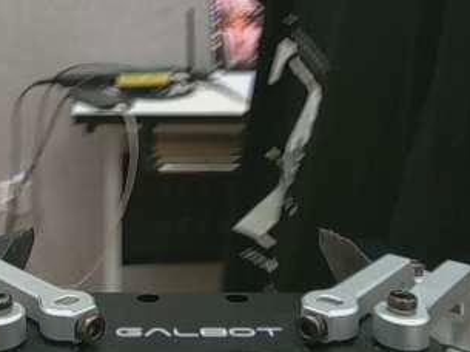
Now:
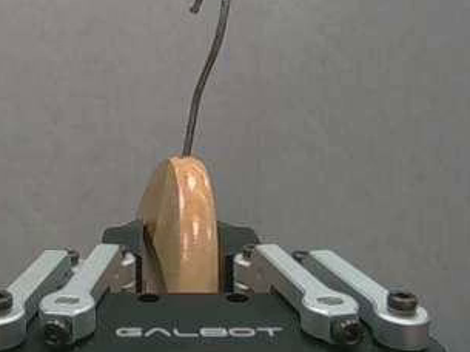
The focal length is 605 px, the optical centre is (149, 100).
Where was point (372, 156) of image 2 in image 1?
out of view
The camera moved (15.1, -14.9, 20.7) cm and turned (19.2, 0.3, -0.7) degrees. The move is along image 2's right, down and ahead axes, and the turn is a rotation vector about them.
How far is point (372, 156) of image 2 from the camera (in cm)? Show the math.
Same point in image 1: out of view, so can't triangulate
Depth by eye ≈ 152.5 cm
